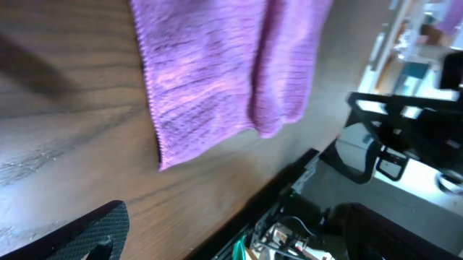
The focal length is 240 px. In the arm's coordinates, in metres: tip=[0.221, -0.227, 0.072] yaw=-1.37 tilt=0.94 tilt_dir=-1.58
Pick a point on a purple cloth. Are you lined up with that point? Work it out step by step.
Purple cloth: at (228, 49)
Where the gripper would land if lowered vertically: (116, 136)
Error right in the image ~ 0.099 m
Error up in the image ~ 0.028 m
Image right, in the arm's axes = (cos(yaw), sin(yaw)) = (cos(-1.37), sin(-1.37)) = (0.199, -0.980)
Image up, in the arm's axes = (-sin(yaw), cos(yaw)) = (0.980, 0.199)
Move = error right * image right + error up * image up = 0.099 * (0.199, -0.980) + 0.028 * (0.980, 0.199) = (0.047, -0.091) m
Target = tip + move = (0.221, -0.227) + (0.047, -0.091) = (0.268, -0.318) m
Distance to move = sqrt(0.047**2 + (-0.091)**2) = 0.102 m
Lined up (within 0.02 m)? 0.102 >= 0.02, so no
